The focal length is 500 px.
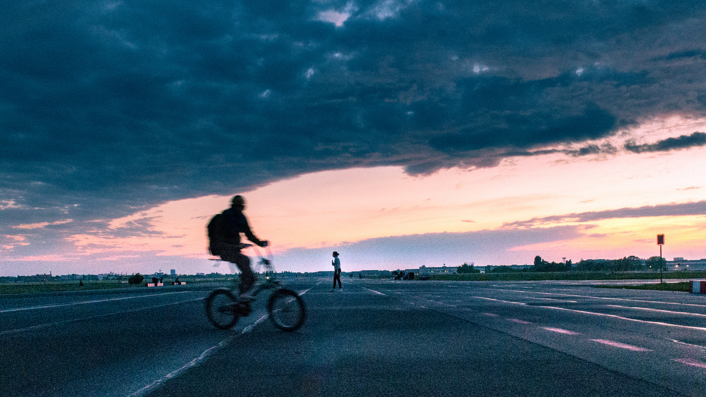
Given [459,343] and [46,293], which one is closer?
[459,343]

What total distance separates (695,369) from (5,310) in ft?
59.1

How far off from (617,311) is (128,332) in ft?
37.0

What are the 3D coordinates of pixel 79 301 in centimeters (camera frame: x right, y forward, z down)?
(-1103, 2030, 415)

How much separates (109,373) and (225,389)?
1.70 metres

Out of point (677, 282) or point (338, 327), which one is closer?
point (338, 327)

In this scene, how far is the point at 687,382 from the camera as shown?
4.73 m

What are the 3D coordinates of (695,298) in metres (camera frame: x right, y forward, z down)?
(12.94, 19.02, 3.77)

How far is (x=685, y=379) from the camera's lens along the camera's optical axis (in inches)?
193

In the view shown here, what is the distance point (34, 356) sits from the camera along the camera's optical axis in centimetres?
657

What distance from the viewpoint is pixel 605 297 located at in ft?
62.3

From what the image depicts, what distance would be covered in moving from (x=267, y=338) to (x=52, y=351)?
299 cm

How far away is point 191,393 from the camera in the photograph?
4.39 m

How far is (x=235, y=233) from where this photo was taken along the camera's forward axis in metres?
8.78

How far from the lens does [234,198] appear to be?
29.5ft

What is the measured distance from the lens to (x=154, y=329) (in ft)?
31.0

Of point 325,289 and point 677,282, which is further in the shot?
point 677,282

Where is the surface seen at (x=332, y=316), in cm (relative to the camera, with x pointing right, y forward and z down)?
(-46, 1166, 273)

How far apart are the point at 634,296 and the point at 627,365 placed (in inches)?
650

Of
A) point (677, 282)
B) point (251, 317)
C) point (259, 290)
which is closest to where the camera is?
point (259, 290)

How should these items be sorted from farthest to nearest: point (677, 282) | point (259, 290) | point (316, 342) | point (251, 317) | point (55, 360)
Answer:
1. point (677, 282)
2. point (251, 317)
3. point (259, 290)
4. point (316, 342)
5. point (55, 360)

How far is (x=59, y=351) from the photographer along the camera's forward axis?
6.92 metres

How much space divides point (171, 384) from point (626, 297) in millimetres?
18554
